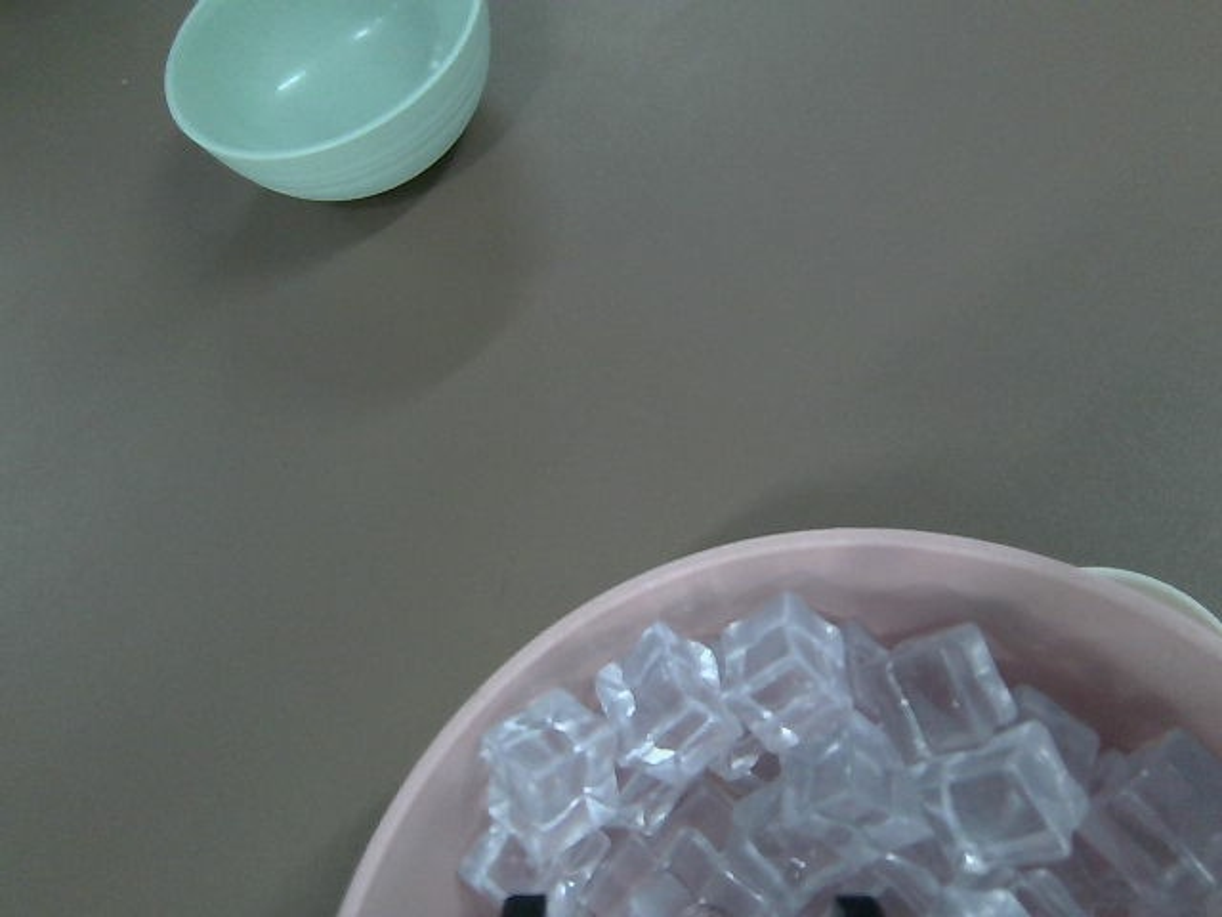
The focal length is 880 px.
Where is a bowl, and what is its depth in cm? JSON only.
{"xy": [329, 100], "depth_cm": 40.1}
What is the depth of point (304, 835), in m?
0.275
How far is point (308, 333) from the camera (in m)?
0.356
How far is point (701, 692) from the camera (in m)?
0.188
